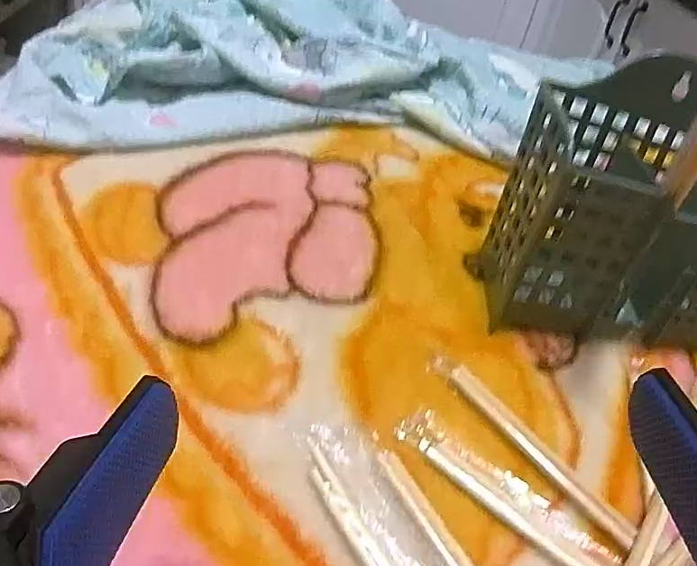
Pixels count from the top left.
Question: what depth is the pink cartoon blanket @ 36,309 at
Roughly is fine. Don't use digits.
Answer: twenty-five centimetres

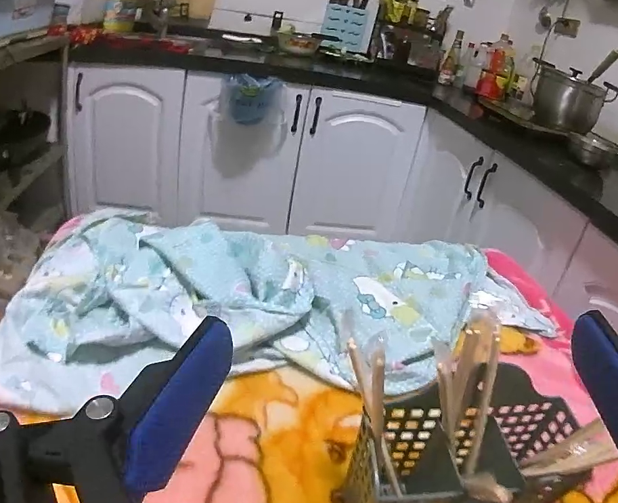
Question: what depth is the crumpled light blue cloth @ 235,293 at
Roughly is fine. Don't use digits.
Answer: forty-six centimetres

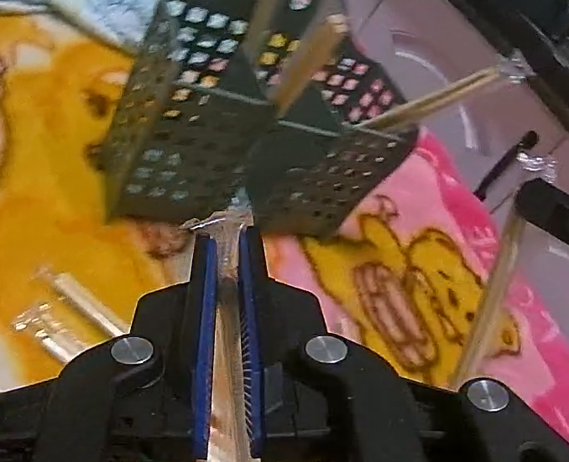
Question: what depth is the spot at pixel 413,213 at
Roughly is fine. Don't use digits.
Answer: fifty centimetres

